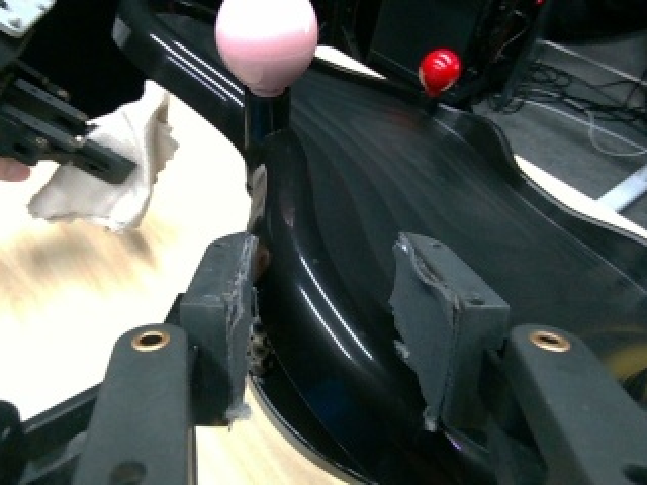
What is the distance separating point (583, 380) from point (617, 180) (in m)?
1.81

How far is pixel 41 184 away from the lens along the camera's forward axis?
1.389 ft

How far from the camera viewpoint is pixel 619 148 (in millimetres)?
1706

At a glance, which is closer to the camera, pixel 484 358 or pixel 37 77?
pixel 484 358

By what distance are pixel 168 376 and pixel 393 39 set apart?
1.83 m

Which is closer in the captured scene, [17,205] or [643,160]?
[17,205]

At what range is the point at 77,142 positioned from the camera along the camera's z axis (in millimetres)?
290

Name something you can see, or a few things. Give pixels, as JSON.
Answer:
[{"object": "pink ball", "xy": [265, 39]}]

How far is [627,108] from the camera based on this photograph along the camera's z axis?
6.121 feet

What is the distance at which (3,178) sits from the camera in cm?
27.5

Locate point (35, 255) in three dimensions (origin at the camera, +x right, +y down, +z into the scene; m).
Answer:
(-0.257, 0.012, 0.368)

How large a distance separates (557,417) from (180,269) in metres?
0.36

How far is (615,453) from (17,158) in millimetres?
321

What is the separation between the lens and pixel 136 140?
310 mm

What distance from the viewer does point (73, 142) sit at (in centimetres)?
28.7

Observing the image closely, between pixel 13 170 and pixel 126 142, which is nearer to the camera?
pixel 13 170

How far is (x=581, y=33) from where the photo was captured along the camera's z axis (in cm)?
189.6

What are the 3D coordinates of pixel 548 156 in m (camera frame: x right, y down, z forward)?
(0.801, -0.307, 1.639)
